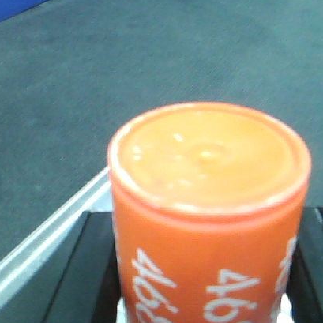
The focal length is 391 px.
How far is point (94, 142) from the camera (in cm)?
30.7
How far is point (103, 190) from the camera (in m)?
0.268
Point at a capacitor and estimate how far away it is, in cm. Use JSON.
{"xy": [211, 213], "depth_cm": 6.7}
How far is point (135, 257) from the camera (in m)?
0.077
